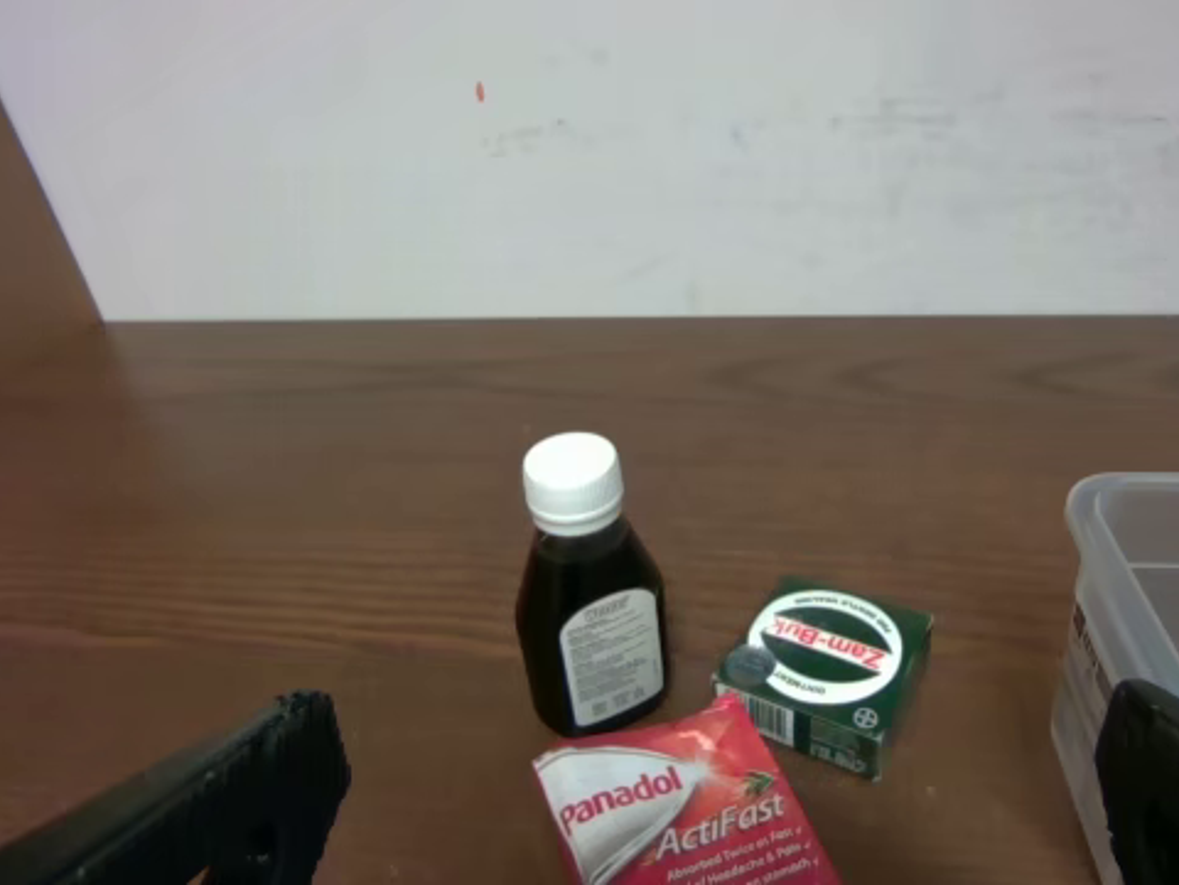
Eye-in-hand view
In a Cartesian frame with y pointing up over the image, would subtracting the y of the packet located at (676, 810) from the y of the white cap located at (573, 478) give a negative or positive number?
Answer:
positive
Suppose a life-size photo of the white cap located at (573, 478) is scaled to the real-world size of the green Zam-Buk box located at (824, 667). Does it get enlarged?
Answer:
yes
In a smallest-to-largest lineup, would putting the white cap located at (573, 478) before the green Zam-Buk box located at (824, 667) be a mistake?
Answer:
no
